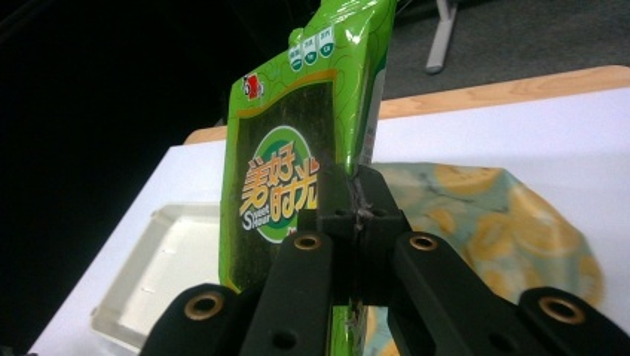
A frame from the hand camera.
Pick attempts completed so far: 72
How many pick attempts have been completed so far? So far, 72 pick attempts have been completed.
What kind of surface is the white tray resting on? A white tabletop with wooden edging
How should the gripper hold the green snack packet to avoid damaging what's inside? Gently, by its edge, without crushing it
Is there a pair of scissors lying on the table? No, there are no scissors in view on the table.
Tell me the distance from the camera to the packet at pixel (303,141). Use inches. Roughly 5 inches
